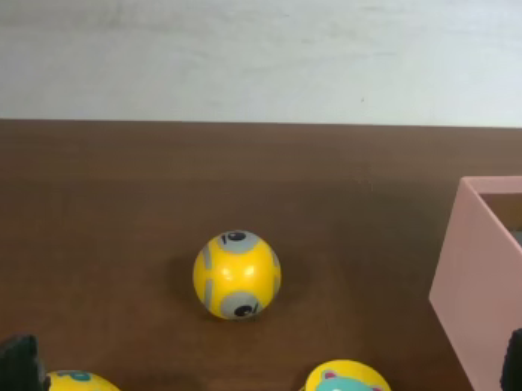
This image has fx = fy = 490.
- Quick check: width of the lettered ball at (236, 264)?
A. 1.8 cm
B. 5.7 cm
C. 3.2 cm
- B
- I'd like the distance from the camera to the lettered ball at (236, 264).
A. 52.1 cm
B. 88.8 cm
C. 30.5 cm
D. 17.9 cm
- C
